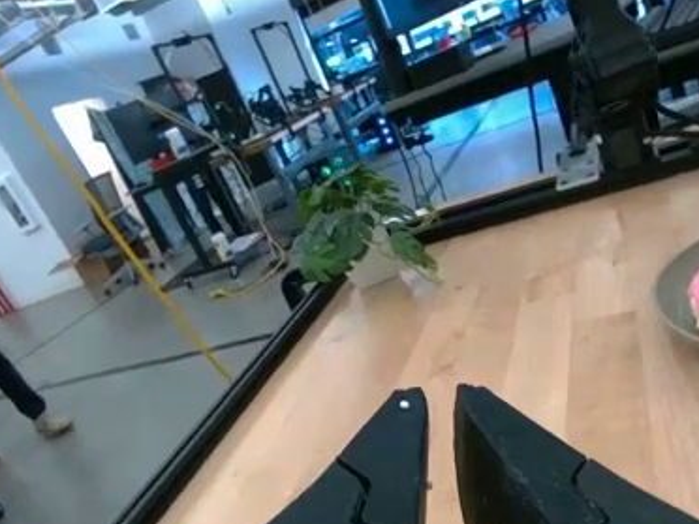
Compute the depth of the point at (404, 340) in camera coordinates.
Looks like 0.58 m.
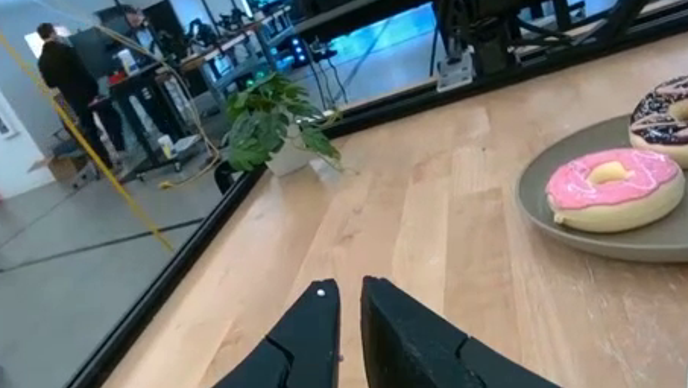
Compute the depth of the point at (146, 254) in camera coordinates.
Looks like 2.92 m.
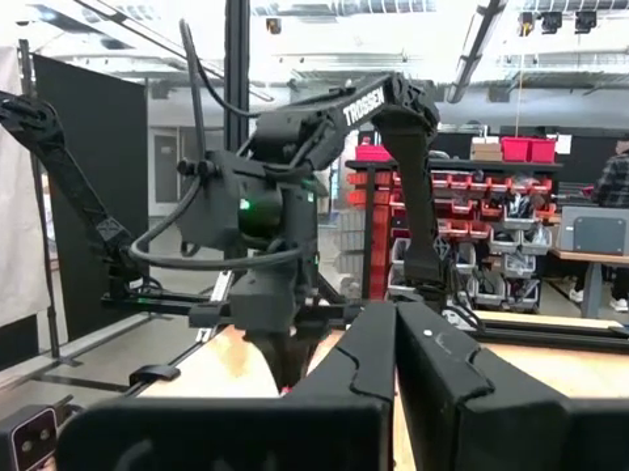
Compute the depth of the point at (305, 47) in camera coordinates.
Looks like 4.48 m.
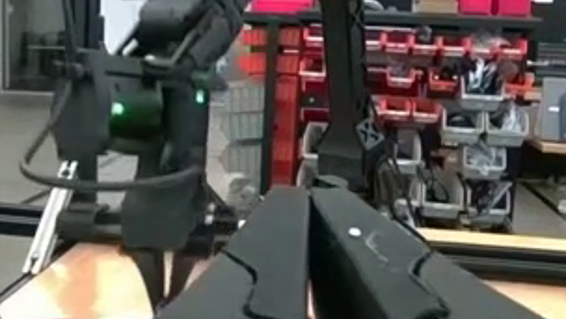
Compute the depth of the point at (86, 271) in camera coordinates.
Looks like 0.69 m.
